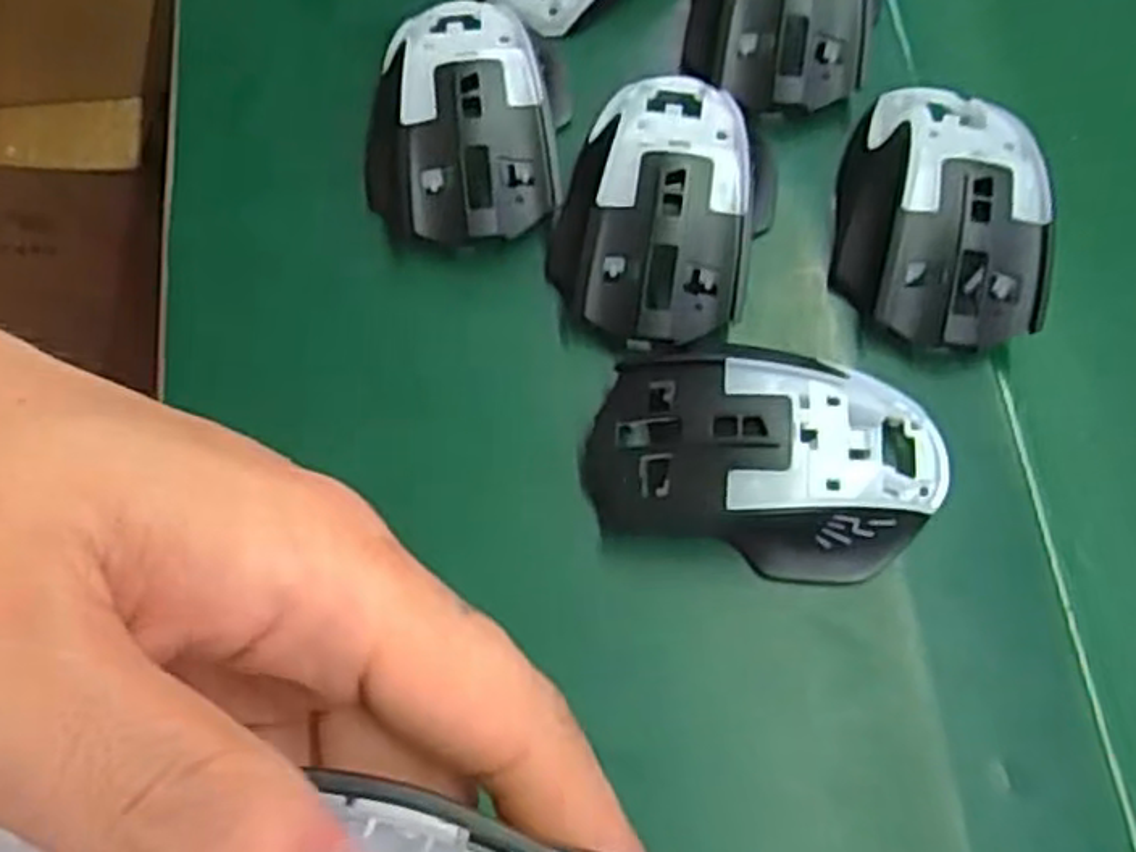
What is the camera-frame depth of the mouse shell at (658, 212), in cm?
36.8
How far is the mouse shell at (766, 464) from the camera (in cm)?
33.4
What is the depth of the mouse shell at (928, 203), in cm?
36.4
